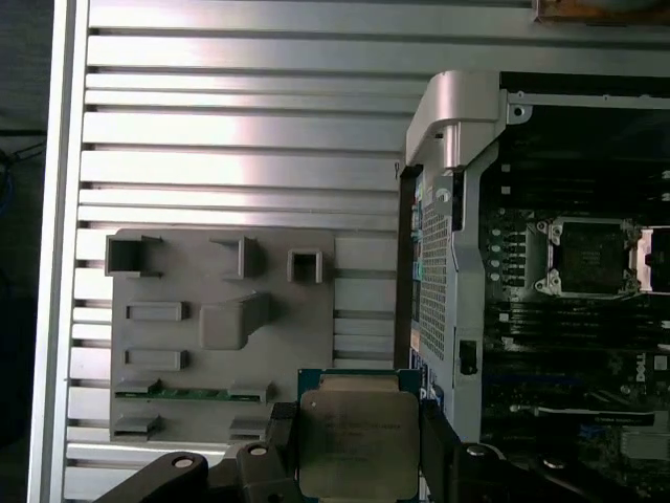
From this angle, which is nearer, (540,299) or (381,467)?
(381,467)

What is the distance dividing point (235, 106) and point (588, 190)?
1.153ft

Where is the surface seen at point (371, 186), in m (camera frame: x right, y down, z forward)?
(0.038, -0.069, 0.414)

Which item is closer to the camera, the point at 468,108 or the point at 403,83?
the point at 468,108

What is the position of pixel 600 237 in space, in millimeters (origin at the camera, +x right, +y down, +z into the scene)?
(249, -17, 383)

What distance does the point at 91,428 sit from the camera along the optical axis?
412mm

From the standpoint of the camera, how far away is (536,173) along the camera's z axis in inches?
15.14

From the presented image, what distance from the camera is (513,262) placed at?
0.38 meters

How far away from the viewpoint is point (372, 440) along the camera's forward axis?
147mm

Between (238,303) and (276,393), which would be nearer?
(238,303)

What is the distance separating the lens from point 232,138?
1.372 ft

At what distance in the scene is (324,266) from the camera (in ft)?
1.32

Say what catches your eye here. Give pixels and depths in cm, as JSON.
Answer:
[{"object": "cpu", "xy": [359, 439], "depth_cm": 14.7}]

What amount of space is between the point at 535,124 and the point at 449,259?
4.64 inches

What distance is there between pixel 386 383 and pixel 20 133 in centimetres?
129.3

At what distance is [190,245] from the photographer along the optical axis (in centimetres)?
40.9

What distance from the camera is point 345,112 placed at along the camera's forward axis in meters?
0.42

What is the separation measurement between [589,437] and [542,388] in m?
0.08
